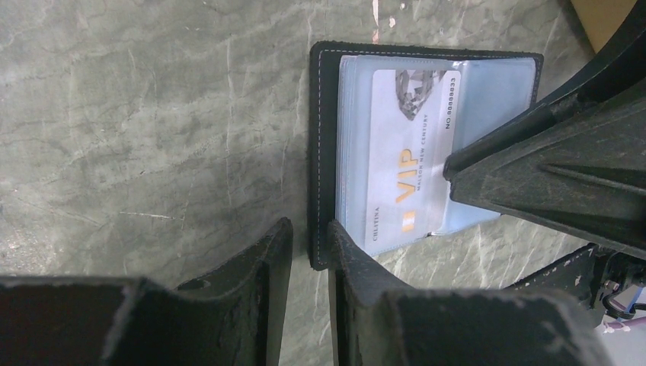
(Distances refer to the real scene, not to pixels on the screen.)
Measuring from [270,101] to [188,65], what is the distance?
0.033 metres

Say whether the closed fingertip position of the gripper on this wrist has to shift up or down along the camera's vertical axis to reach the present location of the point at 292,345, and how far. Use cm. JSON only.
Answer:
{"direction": "down", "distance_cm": 6.8}

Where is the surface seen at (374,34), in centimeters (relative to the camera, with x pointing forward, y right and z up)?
(14.6, 2.3, 6.7)

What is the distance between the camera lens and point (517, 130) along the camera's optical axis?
157 millimetres

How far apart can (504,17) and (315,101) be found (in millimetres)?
125

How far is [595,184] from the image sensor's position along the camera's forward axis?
12.9 centimetres

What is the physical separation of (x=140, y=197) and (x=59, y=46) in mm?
53

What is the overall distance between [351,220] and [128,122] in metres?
0.098

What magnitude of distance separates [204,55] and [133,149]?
0.042m

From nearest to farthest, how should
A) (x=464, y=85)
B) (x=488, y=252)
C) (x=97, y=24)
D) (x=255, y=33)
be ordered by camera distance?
(x=97, y=24), (x=255, y=33), (x=464, y=85), (x=488, y=252)

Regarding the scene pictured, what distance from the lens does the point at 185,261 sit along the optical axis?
0.444 feet

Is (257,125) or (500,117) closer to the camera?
(257,125)

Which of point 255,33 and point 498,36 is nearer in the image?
point 255,33

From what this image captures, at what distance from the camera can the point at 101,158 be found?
0.365ft

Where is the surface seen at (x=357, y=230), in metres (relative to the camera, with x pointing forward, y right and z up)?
(0.156, 0.017, -0.022)

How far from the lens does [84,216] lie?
11.4 cm

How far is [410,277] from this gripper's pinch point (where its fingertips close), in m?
0.093

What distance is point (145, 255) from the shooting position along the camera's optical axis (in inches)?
5.00

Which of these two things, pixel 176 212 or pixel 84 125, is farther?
pixel 176 212

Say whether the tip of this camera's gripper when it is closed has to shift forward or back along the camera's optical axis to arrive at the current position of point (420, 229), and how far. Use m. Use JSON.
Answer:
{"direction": "forward", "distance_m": 0.028}

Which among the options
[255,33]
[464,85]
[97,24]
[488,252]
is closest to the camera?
[97,24]

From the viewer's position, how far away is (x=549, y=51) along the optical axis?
0.205m

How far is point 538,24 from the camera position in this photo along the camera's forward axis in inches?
7.61

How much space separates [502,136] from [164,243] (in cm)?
16.0

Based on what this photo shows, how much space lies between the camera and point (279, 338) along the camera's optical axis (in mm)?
117

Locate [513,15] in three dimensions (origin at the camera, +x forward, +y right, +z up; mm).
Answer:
(182, 107, 95)

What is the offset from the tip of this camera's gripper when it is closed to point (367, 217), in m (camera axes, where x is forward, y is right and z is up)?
(0.008, 0.028, 0.002)
